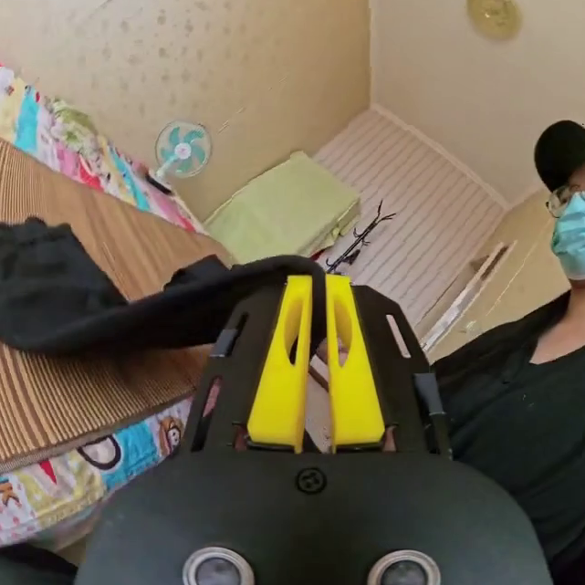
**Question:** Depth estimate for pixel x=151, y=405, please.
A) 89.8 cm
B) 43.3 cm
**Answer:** B) 43.3 cm

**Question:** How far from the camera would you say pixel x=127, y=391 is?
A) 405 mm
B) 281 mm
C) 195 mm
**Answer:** A) 405 mm

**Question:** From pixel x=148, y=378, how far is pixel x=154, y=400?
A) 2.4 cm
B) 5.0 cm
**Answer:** B) 5.0 cm

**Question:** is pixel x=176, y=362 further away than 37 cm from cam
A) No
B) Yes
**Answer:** B) Yes

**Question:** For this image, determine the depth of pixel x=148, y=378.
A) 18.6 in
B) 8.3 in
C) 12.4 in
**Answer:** A) 18.6 in

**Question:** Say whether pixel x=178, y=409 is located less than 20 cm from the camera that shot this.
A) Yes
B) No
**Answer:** B) No

